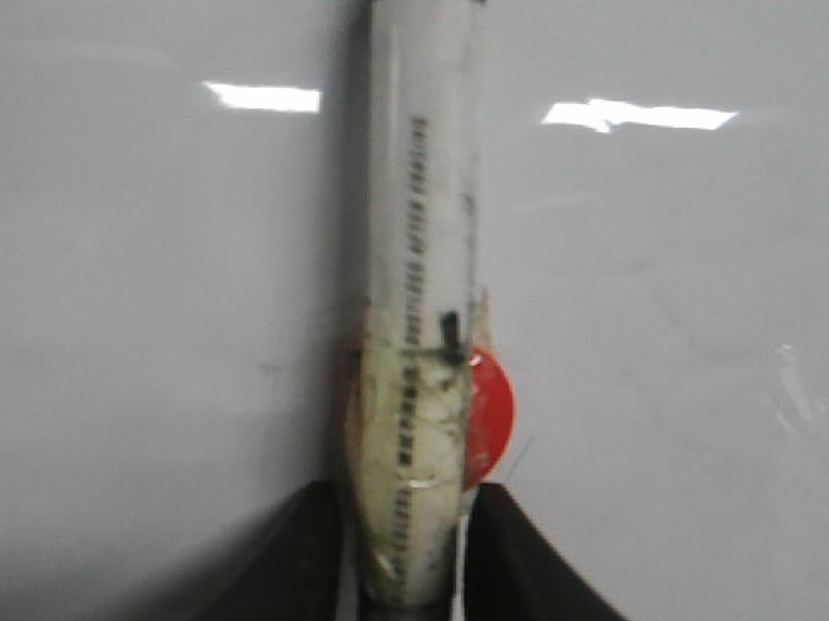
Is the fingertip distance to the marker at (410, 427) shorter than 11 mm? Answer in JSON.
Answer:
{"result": false}
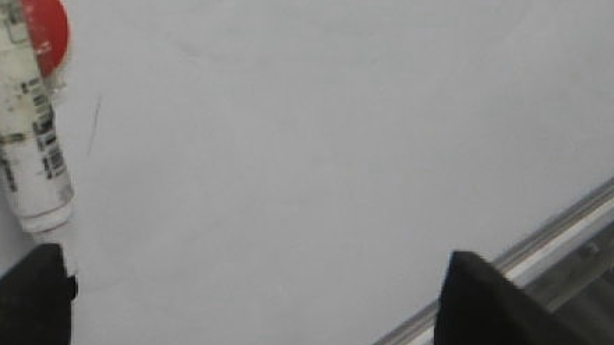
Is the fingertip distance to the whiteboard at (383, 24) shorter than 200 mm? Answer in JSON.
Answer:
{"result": true}
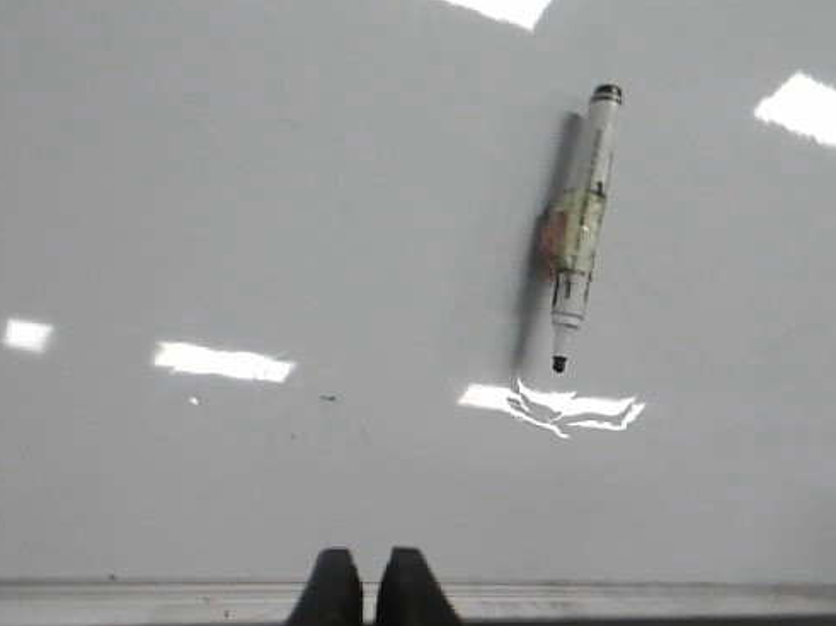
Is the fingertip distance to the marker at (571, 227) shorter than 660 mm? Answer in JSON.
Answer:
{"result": true}
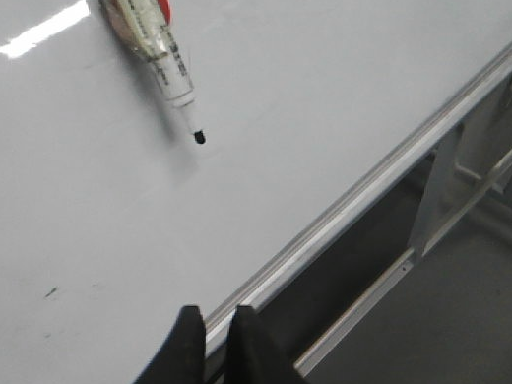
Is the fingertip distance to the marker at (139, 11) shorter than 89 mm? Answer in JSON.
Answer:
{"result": false}
